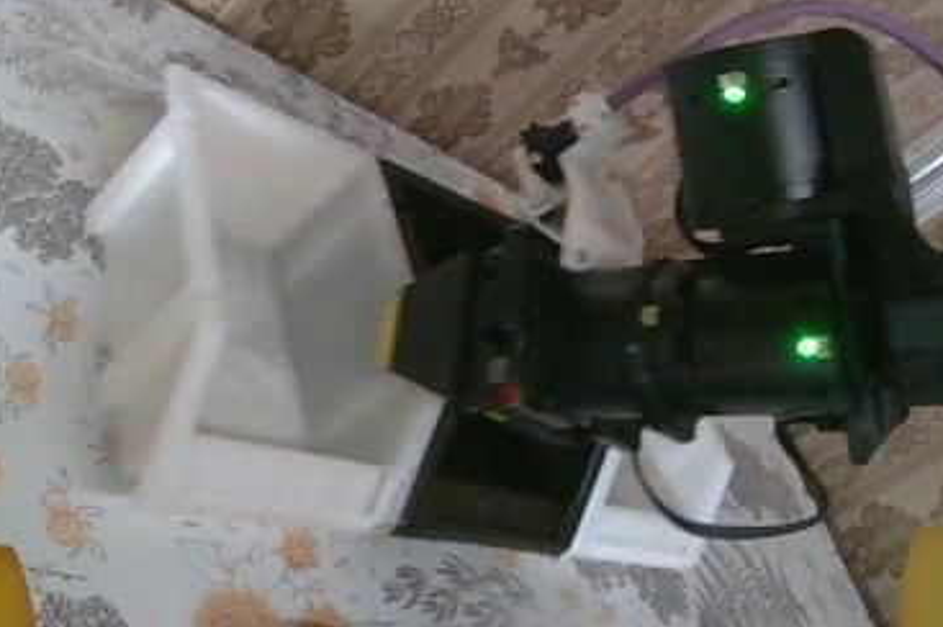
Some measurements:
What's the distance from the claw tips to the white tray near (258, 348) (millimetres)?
about 393 mm
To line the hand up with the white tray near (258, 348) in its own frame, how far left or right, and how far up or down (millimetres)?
92 mm to the left, then 190 mm down
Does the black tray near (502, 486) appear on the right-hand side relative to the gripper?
yes
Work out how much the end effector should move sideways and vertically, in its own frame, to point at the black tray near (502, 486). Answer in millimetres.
20 mm to the right, then 205 mm down
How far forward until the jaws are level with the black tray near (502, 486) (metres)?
about 0.252 m
